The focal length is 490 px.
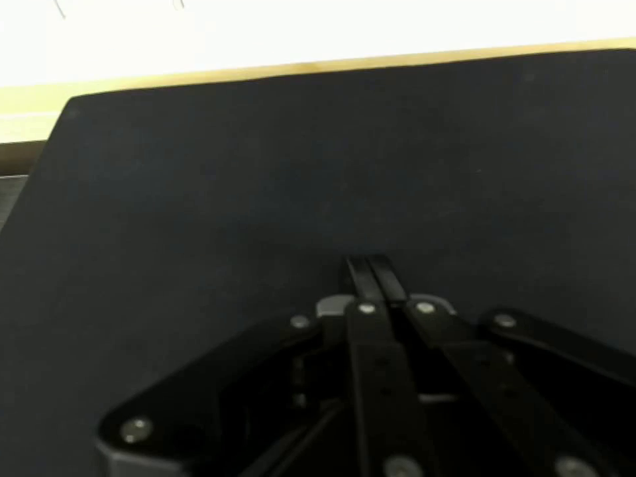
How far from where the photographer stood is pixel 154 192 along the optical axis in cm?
22.2

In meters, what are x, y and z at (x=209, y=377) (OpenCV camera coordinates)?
(-0.022, 0.028, 0.097)

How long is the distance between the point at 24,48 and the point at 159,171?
0.833ft

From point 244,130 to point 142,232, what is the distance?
0.075 meters

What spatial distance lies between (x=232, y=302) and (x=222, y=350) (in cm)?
7.7

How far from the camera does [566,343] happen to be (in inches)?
4.56

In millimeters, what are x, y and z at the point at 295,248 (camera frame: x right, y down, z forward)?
(-10, 4, 197)

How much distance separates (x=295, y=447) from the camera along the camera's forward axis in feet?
0.280

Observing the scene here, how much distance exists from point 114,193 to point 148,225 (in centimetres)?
3.0

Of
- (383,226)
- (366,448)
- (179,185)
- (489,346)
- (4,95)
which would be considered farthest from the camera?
(4,95)

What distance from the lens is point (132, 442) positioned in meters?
0.079

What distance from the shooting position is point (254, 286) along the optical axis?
187 millimetres

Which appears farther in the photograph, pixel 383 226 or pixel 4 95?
pixel 4 95

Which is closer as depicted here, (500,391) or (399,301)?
(500,391)

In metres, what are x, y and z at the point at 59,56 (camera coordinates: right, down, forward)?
(-0.207, -0.146, 0.375)

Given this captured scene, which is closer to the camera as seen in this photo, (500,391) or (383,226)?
(500,391)

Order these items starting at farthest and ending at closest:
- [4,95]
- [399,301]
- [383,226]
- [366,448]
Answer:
[4,95]
[383,226]
[399,301]
[366,448]

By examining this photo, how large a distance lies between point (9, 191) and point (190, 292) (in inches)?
9.30

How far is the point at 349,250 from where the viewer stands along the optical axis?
0.640ft

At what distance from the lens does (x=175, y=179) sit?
227mm

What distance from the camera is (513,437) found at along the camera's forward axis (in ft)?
0.261

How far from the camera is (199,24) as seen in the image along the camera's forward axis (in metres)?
0.376
